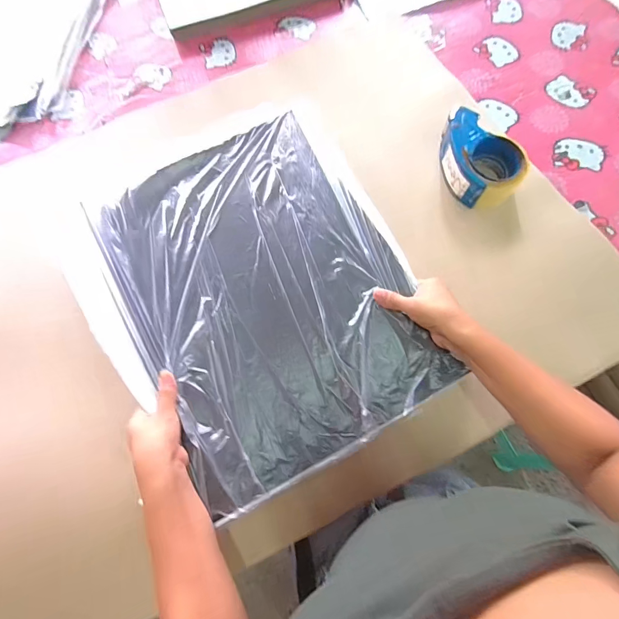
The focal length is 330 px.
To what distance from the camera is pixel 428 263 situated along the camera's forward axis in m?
0.55

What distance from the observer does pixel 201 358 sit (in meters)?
0.43

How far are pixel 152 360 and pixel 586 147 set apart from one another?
30.99 inches

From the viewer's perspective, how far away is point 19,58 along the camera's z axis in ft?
2.14

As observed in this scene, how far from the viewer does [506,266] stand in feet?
1.72

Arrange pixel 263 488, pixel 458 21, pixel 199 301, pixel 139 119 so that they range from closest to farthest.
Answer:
pixel 263 488 → pixel 199 301 → pixel 139 119 → pixel 458 21

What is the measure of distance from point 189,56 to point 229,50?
84 millimetres

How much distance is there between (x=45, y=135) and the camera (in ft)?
2.08

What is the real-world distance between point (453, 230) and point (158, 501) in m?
0.53

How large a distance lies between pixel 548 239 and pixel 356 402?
1.333ft

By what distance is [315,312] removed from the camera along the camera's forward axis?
1.459 feet

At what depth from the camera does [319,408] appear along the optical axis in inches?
16.07

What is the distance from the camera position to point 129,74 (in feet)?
2.20

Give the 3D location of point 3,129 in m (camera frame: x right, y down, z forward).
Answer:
(-0.585, -0.345, 0.631)

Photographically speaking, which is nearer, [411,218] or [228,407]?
[228,407]

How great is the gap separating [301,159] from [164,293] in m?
0.30

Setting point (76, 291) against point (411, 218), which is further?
point (411, 218)

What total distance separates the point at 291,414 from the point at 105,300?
0.984 feet

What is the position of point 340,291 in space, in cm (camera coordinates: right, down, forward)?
(4.3, -2.4, 45.2)

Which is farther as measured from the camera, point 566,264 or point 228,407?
point 566,264

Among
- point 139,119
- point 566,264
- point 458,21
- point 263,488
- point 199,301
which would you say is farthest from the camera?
point 458,21

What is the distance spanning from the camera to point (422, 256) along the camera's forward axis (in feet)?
1.80

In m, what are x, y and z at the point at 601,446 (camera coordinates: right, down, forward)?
(0.267, 0.125, 0.302)
